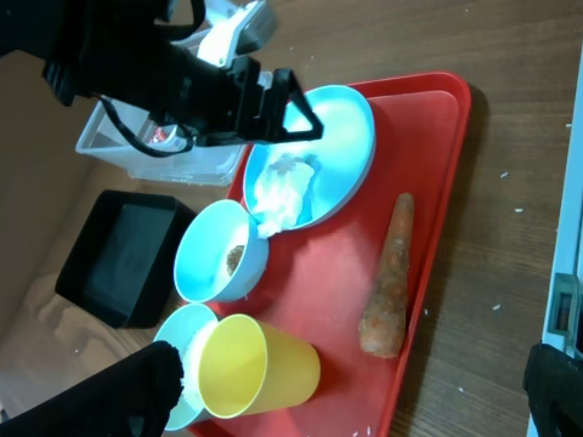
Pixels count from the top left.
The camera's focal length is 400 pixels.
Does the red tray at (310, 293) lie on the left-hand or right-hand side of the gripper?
Horizontally, the red tray at (310, 293) is offset from the gripper to the left.
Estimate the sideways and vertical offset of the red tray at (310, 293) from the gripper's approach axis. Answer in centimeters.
Aligning the claw with the red tray at (310, 293) in gripper coordinates takes 4.2 centimeters left and 15.9 centimeters down.
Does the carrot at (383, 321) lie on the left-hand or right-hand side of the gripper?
Horizontally, the carrot at (383, 321) is offset from the gripper to the right.
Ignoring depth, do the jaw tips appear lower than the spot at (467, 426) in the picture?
No.
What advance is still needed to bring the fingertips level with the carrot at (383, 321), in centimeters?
In the pointing direction, the distance still to close between the jaws and the carrot at (383, 321) is 17.0 centimeters.
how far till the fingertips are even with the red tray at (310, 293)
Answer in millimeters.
In the pointing direction, the distance still to close between the jaws and the red tray at (310, 293) is 253 millimeters.
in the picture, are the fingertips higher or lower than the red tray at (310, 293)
In the picture, the fingertips appear lower than the red tray at (310, 293).
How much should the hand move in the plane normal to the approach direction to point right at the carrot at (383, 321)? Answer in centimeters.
In the gripper's frame, pointing the fingers straight at the carrot at (383, 321) calls for a shift of 2.4 centimeters right and 12.6 centimeters down.
